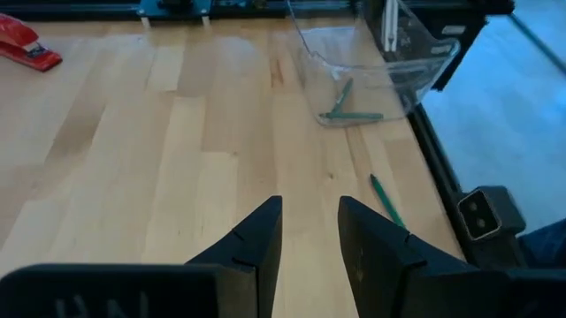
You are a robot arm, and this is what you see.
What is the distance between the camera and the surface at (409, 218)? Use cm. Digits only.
32.0
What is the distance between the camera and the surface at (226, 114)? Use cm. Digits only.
40.0
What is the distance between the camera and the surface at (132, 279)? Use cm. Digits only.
3.5
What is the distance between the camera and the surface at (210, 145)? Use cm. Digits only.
36.9
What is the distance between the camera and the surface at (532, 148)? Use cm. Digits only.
151.8
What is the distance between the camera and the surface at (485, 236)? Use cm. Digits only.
27.7
